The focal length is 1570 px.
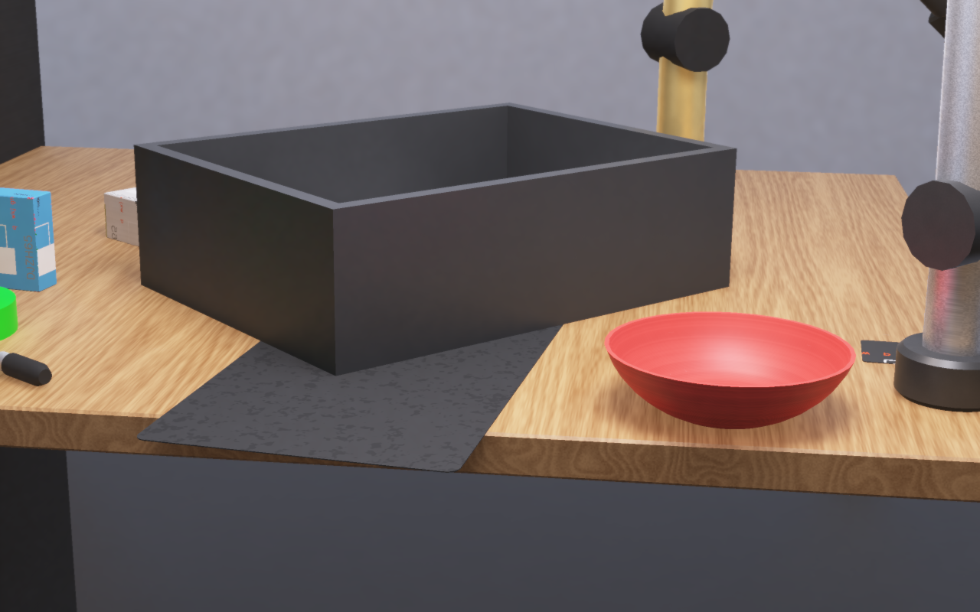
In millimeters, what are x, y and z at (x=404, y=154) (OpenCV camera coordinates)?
(-79, -140, 1456)

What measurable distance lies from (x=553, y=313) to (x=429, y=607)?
1.110 metres

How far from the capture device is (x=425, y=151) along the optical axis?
1.470 metres

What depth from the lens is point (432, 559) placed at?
7.850 ft

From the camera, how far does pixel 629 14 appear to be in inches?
164.62

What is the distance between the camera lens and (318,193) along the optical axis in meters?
1.406

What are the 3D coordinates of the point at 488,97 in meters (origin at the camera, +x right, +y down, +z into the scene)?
(-0.005, -0.558, 4.210)

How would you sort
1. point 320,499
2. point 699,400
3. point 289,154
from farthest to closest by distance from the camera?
point 320,499, point 289,154, point 699,400

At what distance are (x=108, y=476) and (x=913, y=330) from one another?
1.787m

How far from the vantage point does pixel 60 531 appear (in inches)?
81.22

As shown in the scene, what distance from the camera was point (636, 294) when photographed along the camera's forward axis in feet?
4.190

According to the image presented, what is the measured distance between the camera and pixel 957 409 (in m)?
1.048

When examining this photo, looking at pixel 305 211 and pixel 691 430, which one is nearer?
pixel 691 430

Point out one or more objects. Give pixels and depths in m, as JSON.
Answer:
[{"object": "bowl", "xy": [729, 362], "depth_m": 1.101}]

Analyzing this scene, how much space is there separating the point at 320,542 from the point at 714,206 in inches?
51.32

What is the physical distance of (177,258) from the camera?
1270 mm

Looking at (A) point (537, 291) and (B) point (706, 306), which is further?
(B) point (706, 306)

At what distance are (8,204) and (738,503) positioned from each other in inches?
62.99
